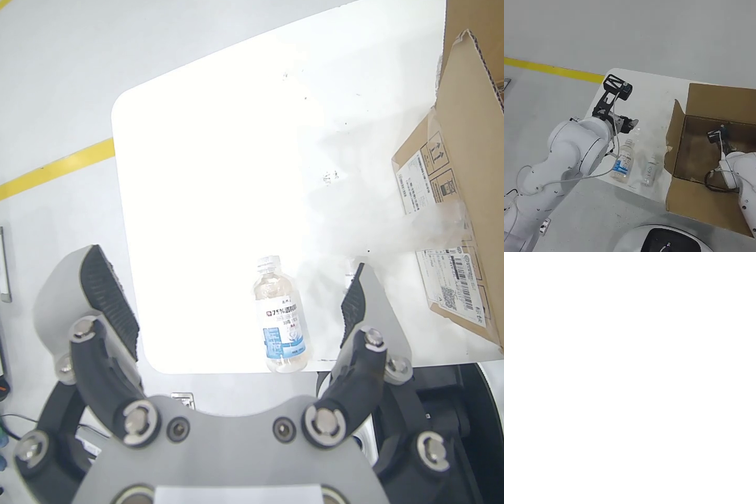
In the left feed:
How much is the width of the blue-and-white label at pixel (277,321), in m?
To grasp the blue-and-white label at pixel (277,321), the gripper must open about 0.057 m.
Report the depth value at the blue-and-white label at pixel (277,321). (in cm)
The blue-and-white label at pixel (277,321) is at a depth of 36.9 cm.
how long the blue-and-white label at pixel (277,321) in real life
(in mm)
The span of the blue-and-white label at pixel (277,321) along its longest direction is 90 mm.
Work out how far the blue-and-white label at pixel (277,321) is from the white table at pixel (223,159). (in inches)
The estimated distance from the white table at pixel (223,159) to the blue-and-white label at pixel (277,321) is 11.8 in.
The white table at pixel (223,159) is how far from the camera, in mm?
The camera is separated from the white table at pixel (223,159) by 456 mm.
